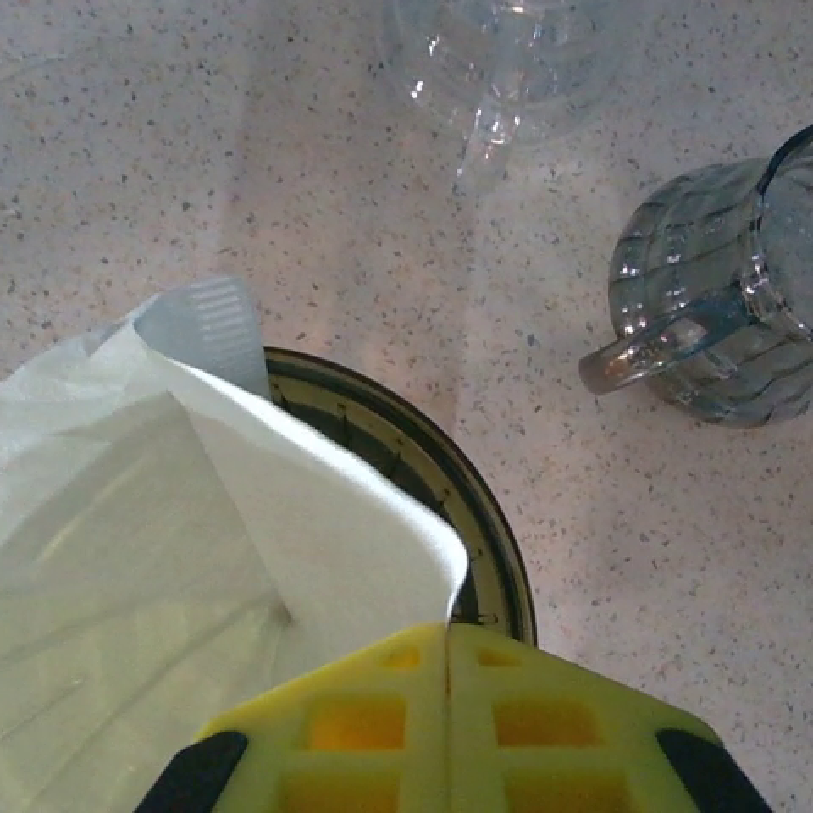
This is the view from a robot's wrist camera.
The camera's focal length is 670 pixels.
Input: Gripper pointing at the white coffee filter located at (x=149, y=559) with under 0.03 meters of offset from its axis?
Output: No.
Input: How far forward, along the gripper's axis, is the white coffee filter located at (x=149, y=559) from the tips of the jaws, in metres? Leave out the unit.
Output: 0.04
